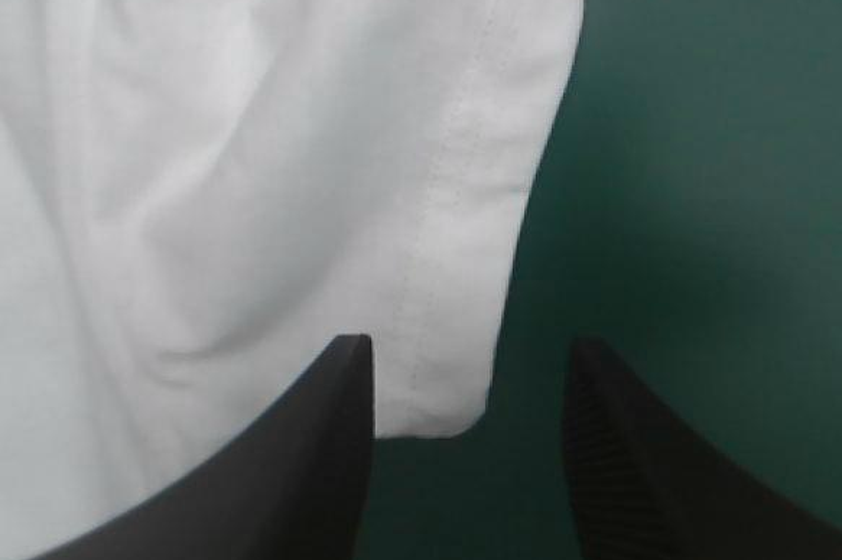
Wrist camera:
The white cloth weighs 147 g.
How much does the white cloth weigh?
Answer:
The white cloth weighs 147 g.
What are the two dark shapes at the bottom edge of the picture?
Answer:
They are the dark fingers of the gripper.
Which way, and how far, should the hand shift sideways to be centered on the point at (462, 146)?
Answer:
It's 1mm to the left.
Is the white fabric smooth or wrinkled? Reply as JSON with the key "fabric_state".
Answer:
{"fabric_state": "wrinkled"}
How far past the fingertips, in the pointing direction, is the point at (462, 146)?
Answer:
Close to 50mm.
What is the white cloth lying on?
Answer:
The white cloth is lying on a dark green surface.
